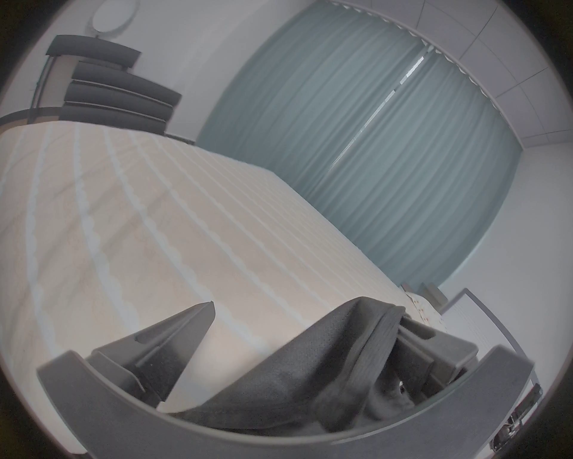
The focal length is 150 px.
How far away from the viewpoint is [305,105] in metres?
1.245

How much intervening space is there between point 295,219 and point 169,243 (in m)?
0.458

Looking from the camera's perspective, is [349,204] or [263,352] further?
[349,204]

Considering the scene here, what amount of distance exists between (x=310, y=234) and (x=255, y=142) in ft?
4.544

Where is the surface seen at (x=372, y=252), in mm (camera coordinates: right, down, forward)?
(827, 219, 1345)

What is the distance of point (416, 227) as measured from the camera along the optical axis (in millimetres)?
1168

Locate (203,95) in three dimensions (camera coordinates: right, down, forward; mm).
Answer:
(-964, -1569, 1317)

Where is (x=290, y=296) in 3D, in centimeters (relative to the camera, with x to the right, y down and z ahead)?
(0.7, 10.7, 23.7)

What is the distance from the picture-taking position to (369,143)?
1.159 m

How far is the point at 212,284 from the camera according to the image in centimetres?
16.6

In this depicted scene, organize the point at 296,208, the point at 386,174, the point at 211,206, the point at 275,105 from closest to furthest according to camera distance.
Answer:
1. the point at 211,206
2. the point at 296,208
3. the point at 386,174
4. the point at 275,105

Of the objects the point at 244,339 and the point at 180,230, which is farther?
the point at 180,230

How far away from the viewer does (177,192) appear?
0.243 m

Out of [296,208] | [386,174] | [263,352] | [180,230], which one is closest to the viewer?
[263,352]

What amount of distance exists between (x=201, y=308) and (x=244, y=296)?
0.360 ft

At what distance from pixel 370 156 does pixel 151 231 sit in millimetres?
1518

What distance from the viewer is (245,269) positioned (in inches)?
8.66

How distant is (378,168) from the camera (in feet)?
3.876

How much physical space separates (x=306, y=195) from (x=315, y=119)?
0.738 meters

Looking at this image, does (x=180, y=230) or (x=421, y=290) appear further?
(x=421, y=290)

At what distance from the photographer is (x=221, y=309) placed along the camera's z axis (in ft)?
0.490

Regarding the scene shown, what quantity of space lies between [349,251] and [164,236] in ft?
2.631

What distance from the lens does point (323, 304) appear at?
0.272 metres
